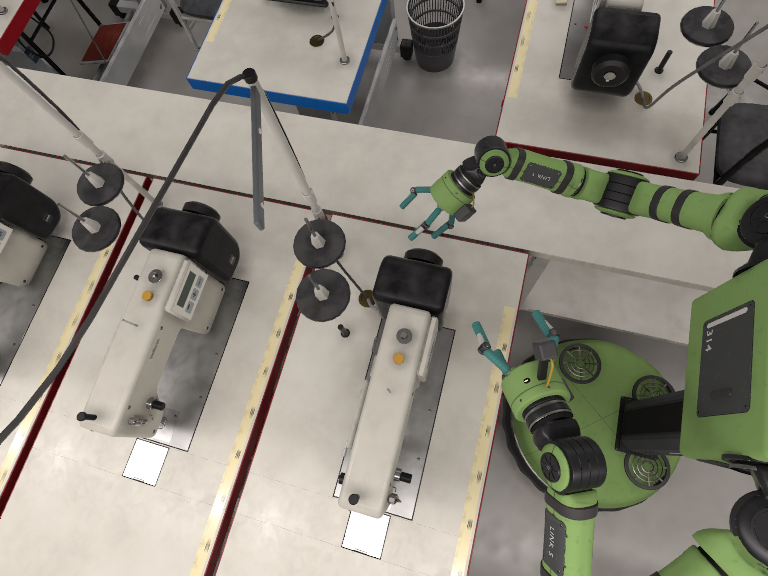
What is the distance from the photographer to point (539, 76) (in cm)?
138.2

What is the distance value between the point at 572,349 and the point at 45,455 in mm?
1557

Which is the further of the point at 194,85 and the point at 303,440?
the point at 194,85

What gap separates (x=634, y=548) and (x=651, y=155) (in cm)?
130.8

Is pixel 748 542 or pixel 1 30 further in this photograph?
pixel 1 30

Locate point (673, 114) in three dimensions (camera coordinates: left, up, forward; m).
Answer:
(-0.782, 0.469, 1.303)

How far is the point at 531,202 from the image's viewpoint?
1.272 meters

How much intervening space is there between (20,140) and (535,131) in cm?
155.9

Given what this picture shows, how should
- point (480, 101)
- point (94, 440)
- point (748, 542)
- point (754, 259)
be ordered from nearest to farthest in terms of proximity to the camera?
1. point (748, 542)
2. point (754, 259)
3. point (94, 440)
4. point (480, 101)

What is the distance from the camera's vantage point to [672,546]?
164.5cm

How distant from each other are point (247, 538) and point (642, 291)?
151.4 centimetres

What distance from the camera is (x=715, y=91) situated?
217.1 cm

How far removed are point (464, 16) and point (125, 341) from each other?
2.272 m

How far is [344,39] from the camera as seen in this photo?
1493 millimetres

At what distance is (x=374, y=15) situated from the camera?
1511 mm

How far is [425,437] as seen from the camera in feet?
3.631

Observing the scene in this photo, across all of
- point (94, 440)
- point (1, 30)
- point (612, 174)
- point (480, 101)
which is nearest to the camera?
point (612, 174)

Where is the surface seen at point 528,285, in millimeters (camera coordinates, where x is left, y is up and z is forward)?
(-462, 8, 1543)

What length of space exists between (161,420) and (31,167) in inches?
35.68

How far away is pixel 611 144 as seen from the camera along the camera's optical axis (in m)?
1.293

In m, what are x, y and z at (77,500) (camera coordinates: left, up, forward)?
(0.723, -0.501, 1.138)

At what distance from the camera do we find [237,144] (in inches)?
55.87

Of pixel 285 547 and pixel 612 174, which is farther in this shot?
pixel 285 547
